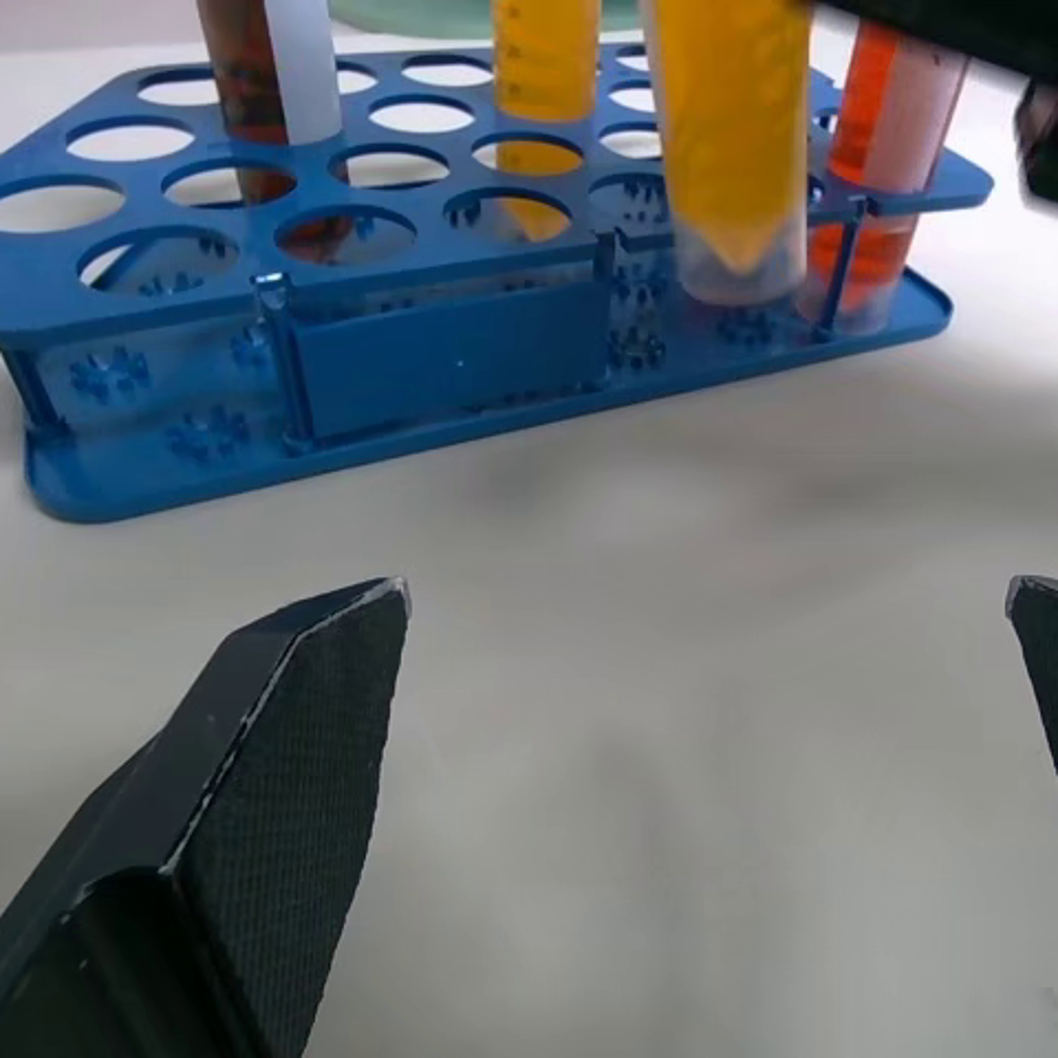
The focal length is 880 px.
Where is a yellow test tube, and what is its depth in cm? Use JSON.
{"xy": [726, 60], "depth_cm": 15.2}
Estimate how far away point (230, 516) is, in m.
0.177
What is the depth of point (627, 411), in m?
0.219
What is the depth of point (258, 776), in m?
0.066
